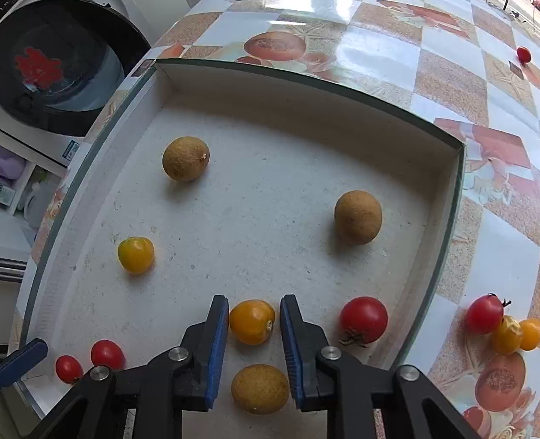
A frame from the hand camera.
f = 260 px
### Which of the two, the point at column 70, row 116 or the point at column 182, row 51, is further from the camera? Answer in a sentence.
Seen from the camera, of the point at column 70, row 116 and the point at column 182, row 51 the further one is the point at column 70, row 116.

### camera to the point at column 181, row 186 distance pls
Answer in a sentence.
The point at column 181, row 186 lies at roughly 158 millimetres from the camera.

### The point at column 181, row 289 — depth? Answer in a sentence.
The depth of the point at column 181, row 289 is 139 millimetres.

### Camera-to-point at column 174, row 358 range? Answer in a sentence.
In this image, the depth of the point at column 174, row 358 is roughly 68 millimetres.

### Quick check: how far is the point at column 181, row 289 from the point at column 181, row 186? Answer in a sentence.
The 3D distance between the point at column 181, row 289 and the point at column 181, row 186 comes to 64 millimetres.

